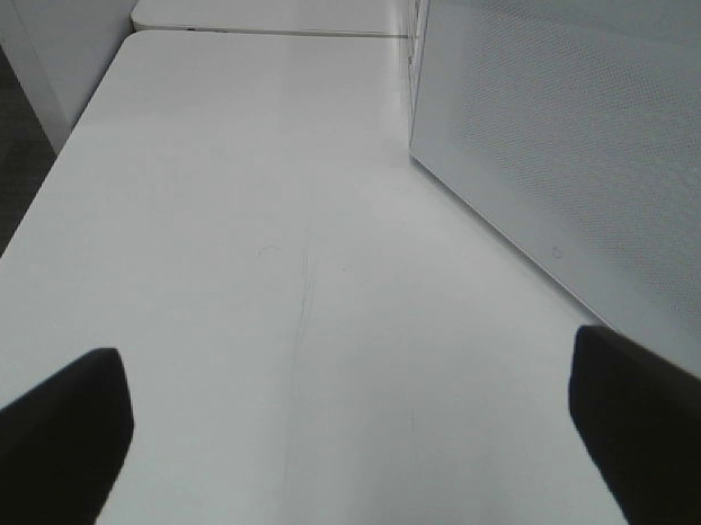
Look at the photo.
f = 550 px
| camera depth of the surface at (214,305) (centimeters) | 44 |
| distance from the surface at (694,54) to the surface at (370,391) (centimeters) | 28 |
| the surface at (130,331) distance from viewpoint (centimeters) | 42 |
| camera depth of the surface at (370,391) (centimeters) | 40 |
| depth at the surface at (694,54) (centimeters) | 28 |
